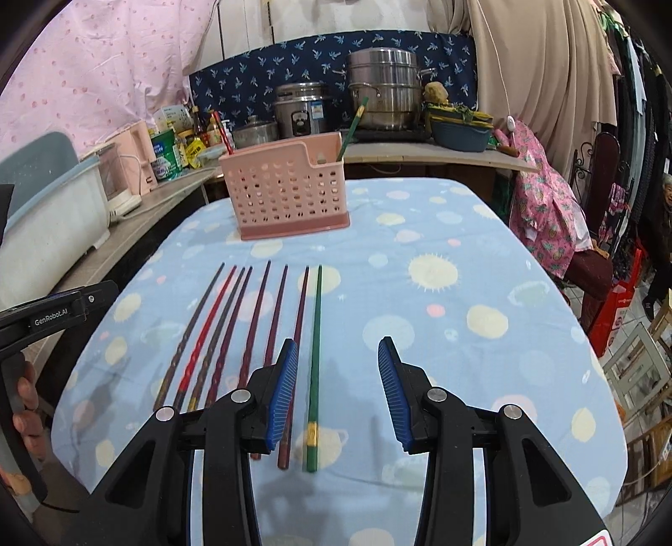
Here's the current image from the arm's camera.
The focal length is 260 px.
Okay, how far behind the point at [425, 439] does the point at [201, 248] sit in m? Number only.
0.361
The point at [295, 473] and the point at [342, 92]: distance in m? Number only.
1.344
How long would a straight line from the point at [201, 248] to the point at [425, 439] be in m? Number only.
0.464
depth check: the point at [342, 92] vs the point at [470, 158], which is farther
point at [342, 92]
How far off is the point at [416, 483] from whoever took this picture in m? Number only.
0.134
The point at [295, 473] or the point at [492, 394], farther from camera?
point at [492, 394]
